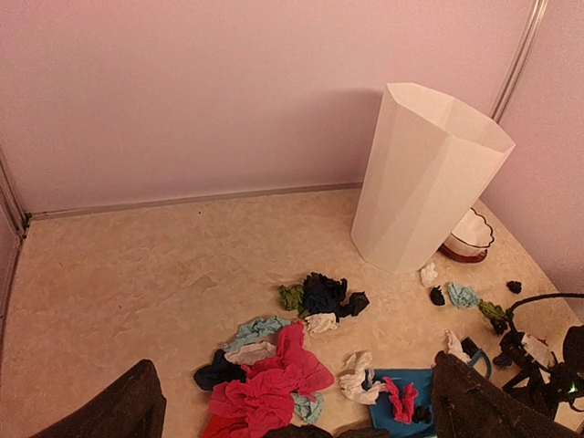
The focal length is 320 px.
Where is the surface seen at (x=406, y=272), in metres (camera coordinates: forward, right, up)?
(0.566, 0.210, -0.098)

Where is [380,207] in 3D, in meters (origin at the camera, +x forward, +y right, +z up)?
(0.493, 0.138, 0.019)

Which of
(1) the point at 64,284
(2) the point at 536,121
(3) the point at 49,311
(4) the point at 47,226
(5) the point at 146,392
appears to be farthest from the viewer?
(2) the point at 536,121

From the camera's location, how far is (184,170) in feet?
1.936

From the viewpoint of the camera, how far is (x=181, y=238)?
53.4cm

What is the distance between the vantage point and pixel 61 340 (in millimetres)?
349

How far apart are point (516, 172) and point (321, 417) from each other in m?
0.823

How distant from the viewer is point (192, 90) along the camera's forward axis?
49.0 cm

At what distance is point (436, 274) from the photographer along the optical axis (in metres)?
0.554

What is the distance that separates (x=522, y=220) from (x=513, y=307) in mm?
374

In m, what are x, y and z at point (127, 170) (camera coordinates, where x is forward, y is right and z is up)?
(0.542, -0.308, 0.092)

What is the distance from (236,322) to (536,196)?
82.0 centimetres

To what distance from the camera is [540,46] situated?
0.596 m

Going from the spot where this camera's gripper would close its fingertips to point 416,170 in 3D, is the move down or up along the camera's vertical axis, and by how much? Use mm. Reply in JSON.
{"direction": "up", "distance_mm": 117}

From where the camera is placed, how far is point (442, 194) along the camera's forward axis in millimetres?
415

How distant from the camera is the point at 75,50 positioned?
36.4 centimetres

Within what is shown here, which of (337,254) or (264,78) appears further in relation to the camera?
(337,254)

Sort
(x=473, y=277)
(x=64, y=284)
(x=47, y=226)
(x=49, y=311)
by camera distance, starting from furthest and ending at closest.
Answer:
(x=473, y=277)
(x=47, y=226)
(x=64, y=284)
(x=49, y=311)

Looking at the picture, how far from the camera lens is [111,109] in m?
0.456

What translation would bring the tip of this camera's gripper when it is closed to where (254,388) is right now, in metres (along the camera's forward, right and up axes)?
(0.229, -0.044, -0.137)

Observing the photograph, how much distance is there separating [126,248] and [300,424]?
1.264ft

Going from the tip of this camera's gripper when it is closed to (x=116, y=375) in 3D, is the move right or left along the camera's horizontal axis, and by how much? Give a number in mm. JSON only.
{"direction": "left", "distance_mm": 229}

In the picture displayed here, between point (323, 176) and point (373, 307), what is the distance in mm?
337

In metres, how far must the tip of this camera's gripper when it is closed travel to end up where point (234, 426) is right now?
0.296

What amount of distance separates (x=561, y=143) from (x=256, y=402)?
2.888ft

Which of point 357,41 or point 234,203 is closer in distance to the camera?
point 357,41

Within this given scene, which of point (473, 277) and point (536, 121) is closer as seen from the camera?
point (473, 277)
